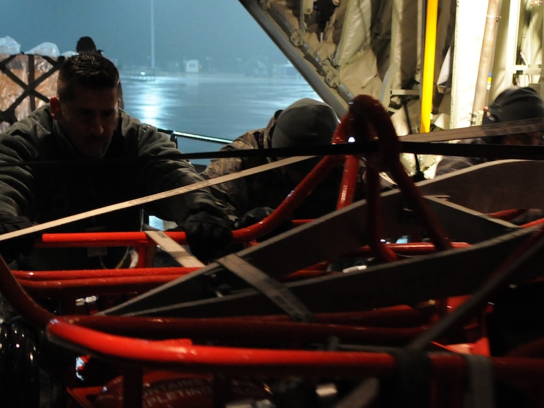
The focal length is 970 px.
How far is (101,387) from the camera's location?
2171mm

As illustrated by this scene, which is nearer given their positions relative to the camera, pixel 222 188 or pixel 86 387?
pixel 86 387

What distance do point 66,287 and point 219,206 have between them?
1456mm

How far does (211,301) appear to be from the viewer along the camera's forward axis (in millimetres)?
1678

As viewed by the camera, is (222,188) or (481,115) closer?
(222,188)

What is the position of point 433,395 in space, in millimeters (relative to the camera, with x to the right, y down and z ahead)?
(326, 385, 1917)

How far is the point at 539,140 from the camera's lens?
4026 mm

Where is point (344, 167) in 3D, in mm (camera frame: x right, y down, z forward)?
(209, -103, 2766)

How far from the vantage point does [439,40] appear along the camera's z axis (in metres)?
8.92

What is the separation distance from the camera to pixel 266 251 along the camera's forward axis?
6.72ft

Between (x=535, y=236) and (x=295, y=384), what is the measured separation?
1.65 ft

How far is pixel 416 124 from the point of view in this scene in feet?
30.7

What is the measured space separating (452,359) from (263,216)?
6.43ft

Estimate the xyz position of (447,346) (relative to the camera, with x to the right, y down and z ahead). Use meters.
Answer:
(0.35, 0.28, 1.89)

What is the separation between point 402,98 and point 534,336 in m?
7.84

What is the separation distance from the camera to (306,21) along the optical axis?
10945 millimetres

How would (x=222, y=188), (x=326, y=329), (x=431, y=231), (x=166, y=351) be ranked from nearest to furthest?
(x=166, y=351)
(x=326, y=329)
(x=431, y=231)
(x=222, y=188)

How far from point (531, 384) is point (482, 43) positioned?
677 centimetres

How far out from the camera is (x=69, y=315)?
2.17m

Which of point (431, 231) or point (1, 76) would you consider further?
point (1, 76)

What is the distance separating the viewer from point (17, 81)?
8733 millimetres

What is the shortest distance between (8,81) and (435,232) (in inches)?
283

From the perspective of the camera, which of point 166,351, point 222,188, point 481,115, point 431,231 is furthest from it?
point 481,115
